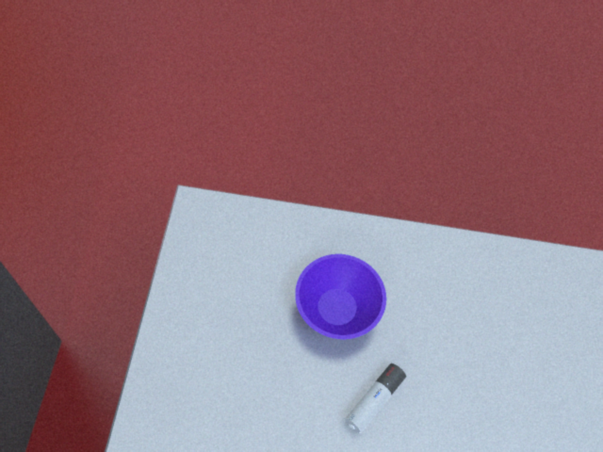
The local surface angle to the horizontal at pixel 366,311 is 53 deg.
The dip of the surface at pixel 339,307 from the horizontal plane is 0 deg.
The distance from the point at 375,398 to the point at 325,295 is 10.9 cm.
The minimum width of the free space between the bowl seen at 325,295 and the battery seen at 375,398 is 3.6 cm.
